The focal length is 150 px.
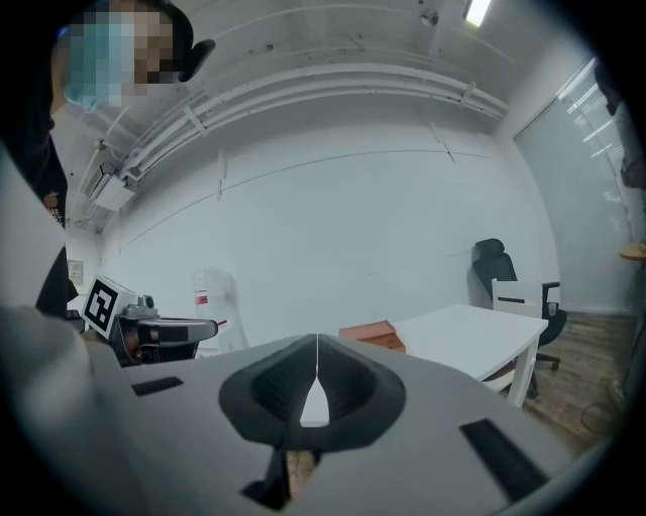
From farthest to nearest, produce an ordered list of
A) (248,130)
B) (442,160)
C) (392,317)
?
1. (248,130)
2. (442,160)
3. (392,317)

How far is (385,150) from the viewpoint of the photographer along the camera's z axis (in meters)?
1.23

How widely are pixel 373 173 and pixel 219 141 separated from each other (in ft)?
6.33

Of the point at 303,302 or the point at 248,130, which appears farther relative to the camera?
the point at 248,130

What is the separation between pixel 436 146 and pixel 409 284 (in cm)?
151.8

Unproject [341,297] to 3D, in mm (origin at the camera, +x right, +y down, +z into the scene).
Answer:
(144, 296, 1096)

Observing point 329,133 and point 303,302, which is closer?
point 303,302

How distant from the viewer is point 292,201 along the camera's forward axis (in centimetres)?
122.6

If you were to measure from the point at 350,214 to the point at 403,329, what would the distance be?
0.88 m

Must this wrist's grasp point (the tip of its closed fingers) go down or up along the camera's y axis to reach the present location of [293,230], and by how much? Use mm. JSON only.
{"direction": "up", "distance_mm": 273}

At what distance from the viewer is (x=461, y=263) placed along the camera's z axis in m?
1.04

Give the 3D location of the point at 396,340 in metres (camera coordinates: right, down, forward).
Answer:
(0.307, 0.343, 0.552)

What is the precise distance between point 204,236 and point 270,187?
801 mm

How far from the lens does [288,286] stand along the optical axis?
3.743ft

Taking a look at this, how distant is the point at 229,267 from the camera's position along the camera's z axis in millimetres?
1205

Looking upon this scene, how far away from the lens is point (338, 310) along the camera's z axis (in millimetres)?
1086

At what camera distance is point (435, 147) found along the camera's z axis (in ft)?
3.91

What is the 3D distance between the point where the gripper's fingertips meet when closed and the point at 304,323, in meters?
1.09

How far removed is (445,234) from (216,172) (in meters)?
2.35

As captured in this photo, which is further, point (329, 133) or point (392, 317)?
point (329, 133)

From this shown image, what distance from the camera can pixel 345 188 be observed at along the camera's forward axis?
3.942 feet

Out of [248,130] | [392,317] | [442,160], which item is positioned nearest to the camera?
[392,317]

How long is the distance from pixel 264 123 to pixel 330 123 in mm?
802

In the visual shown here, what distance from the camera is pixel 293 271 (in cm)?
115.2

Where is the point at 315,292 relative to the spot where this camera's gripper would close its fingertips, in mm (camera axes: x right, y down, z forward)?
(-43, 209, 1011)

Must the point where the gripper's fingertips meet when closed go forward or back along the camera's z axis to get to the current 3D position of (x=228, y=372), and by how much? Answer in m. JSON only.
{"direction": "back", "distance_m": 0.053}

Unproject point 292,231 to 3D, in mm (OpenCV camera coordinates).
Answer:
(-239, -211, 1192)
